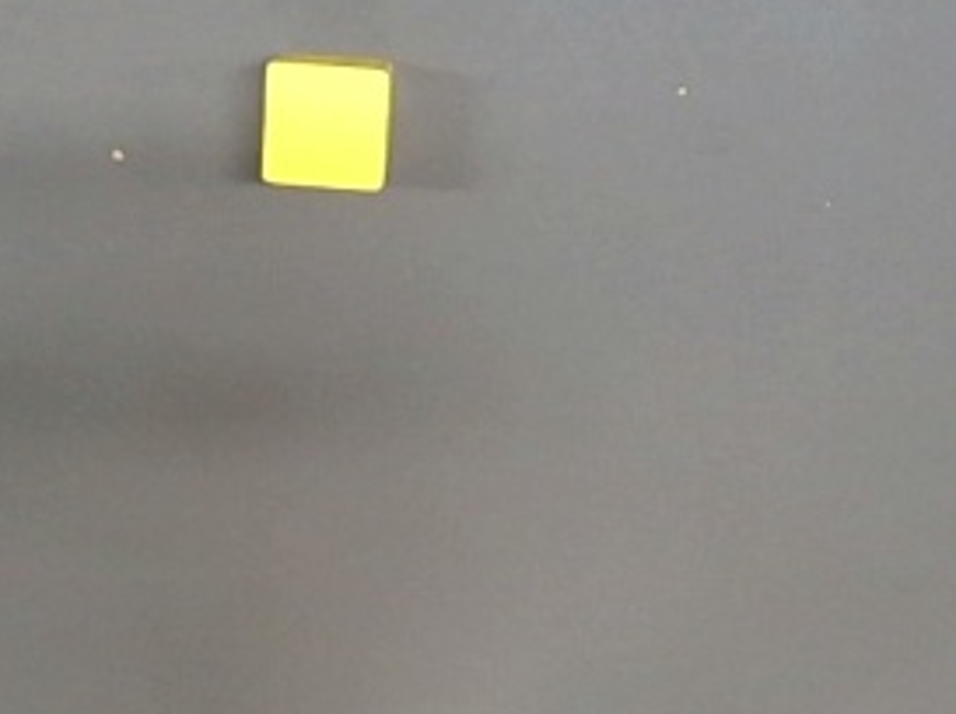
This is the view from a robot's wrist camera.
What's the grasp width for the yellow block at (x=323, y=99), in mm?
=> About 51 mm.
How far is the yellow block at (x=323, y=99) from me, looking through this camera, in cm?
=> About 54.0 cm.
